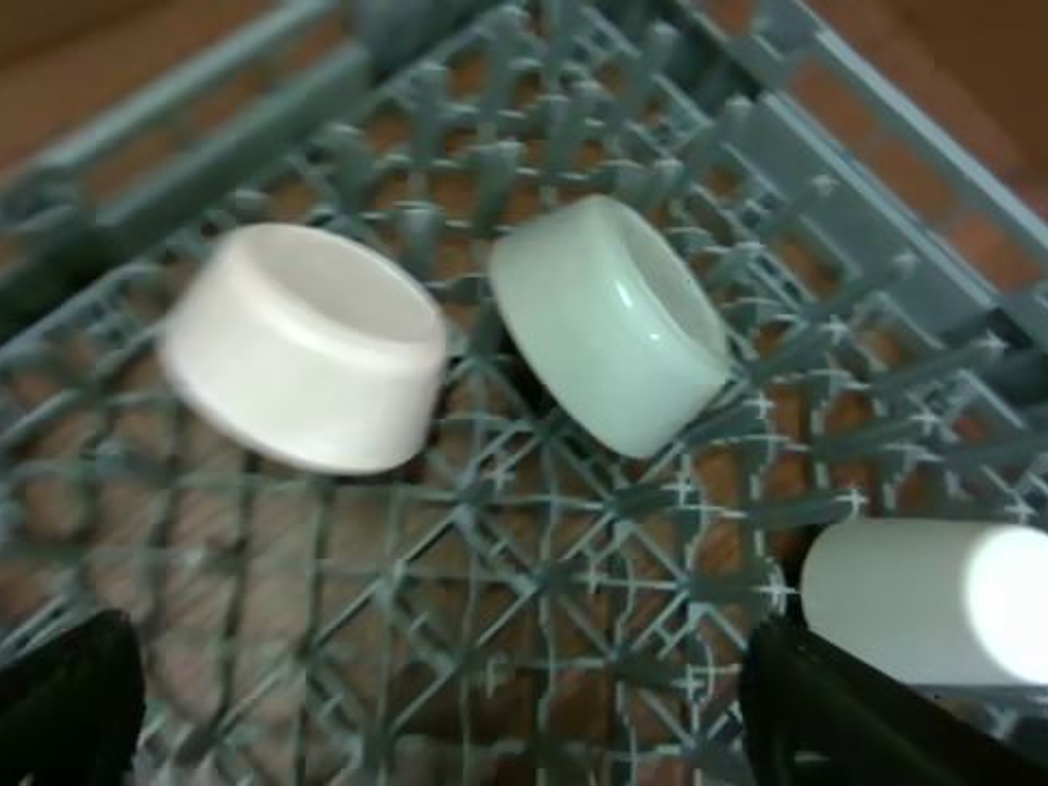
Question: If you measured straight from the white cup at (959, 601) to the white bowl at (302, 348) with a ruler, what would you get?
a: 0.255 m
b: 0.539 m
Answer: a

Question: how wide the white bowl at (302, 348) is?
a: 0.025 m
b: 0.105 m
c: 0.216 m
d: 0.051 m
Answer: b

Question: How far is the white bowl at (302, 348) from where the picture was taken?
a: 0.249 m
b: 0.116 m
c: 0.054 m
Answer: a

Question: i need the depth for the pale green bowl at (608, 324)
a: 0.126 m
b: 1.114 m
c: 0.261 m
d: 0.539 m
Answer: c

